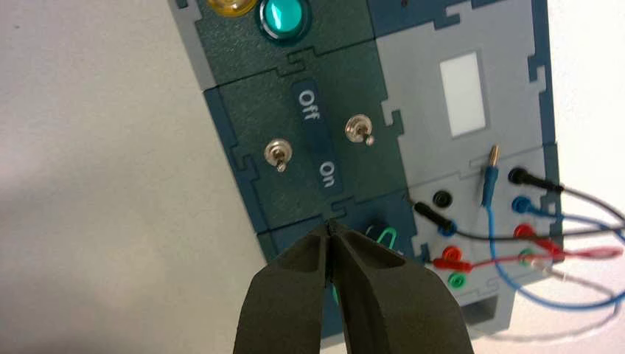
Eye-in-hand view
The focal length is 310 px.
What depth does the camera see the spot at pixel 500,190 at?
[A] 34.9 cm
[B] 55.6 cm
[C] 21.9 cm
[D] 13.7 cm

C

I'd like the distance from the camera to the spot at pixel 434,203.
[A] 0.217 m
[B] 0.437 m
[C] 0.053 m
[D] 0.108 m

A

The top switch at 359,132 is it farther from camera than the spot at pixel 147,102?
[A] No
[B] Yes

A

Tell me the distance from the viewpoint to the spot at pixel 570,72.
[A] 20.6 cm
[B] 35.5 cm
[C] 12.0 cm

A

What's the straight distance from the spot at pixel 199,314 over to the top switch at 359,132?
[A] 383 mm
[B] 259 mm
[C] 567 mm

B

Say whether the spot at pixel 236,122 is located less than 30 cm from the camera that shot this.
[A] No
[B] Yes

B

